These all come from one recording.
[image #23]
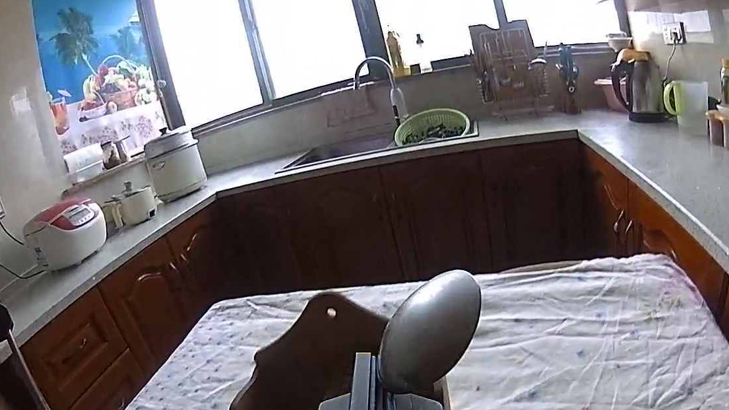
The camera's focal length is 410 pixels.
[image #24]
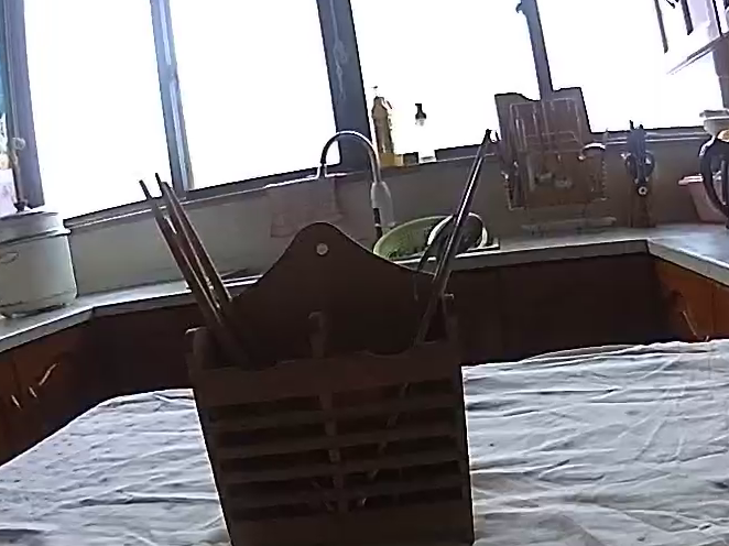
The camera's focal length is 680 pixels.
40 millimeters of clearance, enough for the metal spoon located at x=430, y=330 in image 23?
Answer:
yep
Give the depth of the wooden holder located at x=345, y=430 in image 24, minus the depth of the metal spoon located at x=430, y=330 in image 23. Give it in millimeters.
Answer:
271
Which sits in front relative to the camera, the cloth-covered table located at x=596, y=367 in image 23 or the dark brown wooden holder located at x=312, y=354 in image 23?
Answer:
dark brown wooden holder
